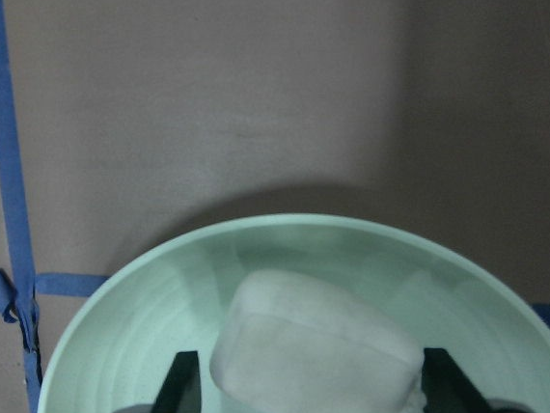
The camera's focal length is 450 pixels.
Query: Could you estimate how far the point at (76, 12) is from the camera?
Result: 0.155 meters
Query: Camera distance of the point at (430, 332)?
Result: 0.164 meters
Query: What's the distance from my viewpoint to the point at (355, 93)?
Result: 0.153 meters
